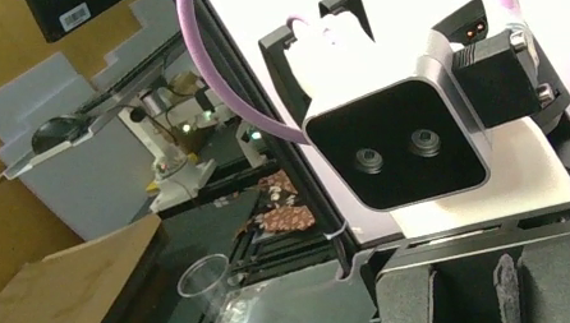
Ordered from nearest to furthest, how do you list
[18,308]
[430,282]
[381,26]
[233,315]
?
[430,282]
[381,26]
[233,315]
[18,308]

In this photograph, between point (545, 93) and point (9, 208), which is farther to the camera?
point (9, 208)

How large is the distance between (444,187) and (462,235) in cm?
2.8

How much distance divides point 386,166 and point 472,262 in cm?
3.6

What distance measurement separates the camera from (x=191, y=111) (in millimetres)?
929

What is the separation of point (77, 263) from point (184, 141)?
2128 millimetres

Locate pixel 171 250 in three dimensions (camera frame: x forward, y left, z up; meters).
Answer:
(3.050, 0.609, -0.491)

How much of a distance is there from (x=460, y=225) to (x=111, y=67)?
175.75 inches

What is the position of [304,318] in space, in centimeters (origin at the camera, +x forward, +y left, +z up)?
(79.0, -3.0, -22.8)

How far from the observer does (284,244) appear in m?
1.00

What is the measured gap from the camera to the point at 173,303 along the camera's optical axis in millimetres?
2689

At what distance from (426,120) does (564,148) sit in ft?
0.40

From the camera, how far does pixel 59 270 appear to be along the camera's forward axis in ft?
10.85

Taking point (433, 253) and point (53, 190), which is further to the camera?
point (53, 190)

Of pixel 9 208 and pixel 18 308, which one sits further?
pixel 9 208

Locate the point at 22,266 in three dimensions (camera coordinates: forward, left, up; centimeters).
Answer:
(362.2, 166.5, -67.3)

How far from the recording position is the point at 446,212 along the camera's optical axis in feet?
0.57

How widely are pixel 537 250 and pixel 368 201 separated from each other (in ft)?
0.16

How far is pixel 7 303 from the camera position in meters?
3.30

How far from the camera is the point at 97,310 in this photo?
256.4 centimetres

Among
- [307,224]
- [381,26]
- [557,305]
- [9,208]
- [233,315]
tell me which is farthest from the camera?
[9,208]

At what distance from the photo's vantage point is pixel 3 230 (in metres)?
3.58

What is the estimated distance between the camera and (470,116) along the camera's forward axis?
14.3 centimetres
